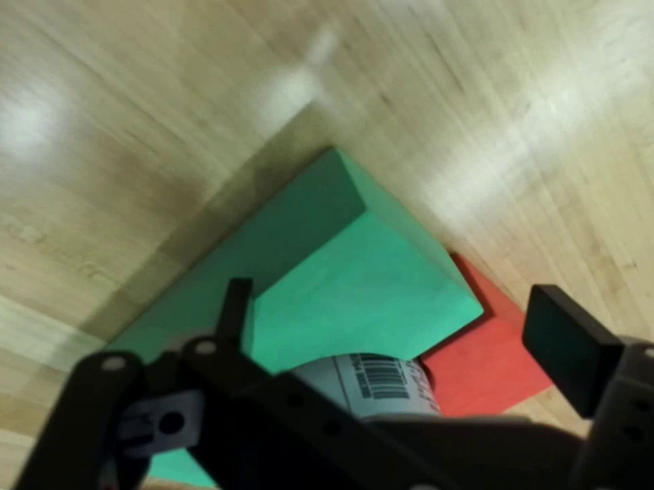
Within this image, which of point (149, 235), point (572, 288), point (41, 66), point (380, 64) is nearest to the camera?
point (41, 66)

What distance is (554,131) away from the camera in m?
0.185

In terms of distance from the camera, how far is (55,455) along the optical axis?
0.079 m

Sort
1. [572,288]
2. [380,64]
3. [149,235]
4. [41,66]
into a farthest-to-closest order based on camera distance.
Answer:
1. [572,288]
2. [149,235]
3. [380,64]
4. [41,66]

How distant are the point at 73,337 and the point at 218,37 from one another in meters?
0.136

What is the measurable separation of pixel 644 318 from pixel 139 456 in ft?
0.934

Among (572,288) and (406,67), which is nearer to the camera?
(406,67)

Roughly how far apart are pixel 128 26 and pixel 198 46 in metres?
0.019

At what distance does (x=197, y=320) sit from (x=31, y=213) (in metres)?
0.064

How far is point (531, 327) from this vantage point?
0.162m

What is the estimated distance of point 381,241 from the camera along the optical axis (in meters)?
0.146

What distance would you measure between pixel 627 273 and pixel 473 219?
0.345ft

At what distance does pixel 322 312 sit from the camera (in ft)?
0.532

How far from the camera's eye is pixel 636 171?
209 millimetres

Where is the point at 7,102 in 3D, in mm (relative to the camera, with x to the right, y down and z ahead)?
(-89, -40, 134)

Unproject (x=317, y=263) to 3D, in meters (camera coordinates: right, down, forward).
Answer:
(-0.003, 0.005, 0.147)

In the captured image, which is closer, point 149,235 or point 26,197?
point 26,197

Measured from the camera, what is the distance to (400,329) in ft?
0.585

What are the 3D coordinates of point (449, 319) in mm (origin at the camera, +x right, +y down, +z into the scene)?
(43, 26, 180)

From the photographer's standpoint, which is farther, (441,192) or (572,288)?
(572,288)

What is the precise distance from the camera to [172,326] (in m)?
0.179

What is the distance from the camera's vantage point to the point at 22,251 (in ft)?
0.547

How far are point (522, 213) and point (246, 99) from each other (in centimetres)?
12.5
